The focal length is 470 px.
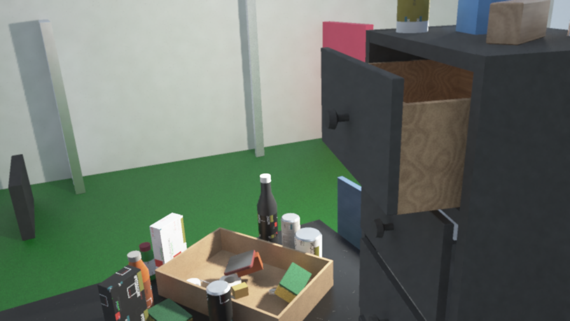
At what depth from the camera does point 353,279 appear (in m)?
1.255

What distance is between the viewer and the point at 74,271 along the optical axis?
2.500 meters

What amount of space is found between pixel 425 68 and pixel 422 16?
3.89 inches

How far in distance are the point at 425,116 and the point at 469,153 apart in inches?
2.31

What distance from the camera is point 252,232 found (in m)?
2.817

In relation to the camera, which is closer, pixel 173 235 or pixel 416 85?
pixel 416 85

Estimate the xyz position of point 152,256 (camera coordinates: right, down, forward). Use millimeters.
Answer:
(-362, 261, 1272)

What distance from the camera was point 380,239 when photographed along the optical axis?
28.06 inches

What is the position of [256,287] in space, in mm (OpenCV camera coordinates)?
(-75, 336, 1232)

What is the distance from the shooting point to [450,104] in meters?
0.464

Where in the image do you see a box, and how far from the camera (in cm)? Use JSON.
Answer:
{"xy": [168, 238], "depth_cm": 123.0}

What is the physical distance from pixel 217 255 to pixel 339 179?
479 mm

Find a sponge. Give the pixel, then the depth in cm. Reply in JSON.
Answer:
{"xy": [292, 283], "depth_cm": 115.7}

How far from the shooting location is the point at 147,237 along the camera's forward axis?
9.240 feet

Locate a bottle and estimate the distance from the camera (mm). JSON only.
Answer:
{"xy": [267, 212], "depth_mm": 1367}

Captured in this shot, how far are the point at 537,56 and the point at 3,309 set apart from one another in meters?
2.509

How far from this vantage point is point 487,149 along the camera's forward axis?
45.8 centimetres

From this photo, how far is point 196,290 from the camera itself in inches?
44.41

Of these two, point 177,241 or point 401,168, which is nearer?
point 401,168

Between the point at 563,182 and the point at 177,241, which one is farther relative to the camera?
the point at 177,241
